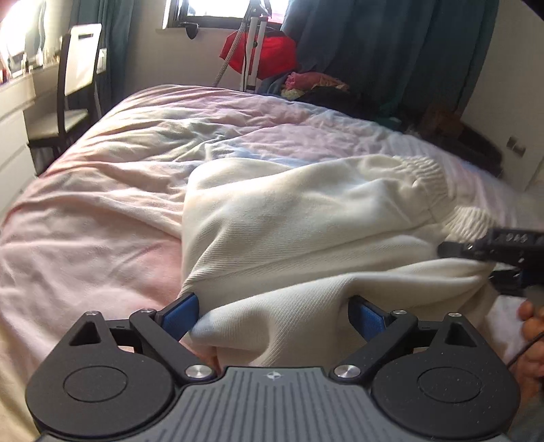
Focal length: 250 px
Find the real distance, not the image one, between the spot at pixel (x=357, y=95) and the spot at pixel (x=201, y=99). 92.9 cm
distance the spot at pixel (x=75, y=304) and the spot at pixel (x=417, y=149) 84.1 cm
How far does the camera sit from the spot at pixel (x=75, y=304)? 15.8 cm
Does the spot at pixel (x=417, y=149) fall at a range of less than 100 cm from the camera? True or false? true
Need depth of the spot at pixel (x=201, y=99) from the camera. 52.2 cm
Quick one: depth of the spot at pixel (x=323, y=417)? 4.4 cm
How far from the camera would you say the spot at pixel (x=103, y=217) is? 22.8 cm
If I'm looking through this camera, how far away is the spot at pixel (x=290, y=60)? 113.4 cm
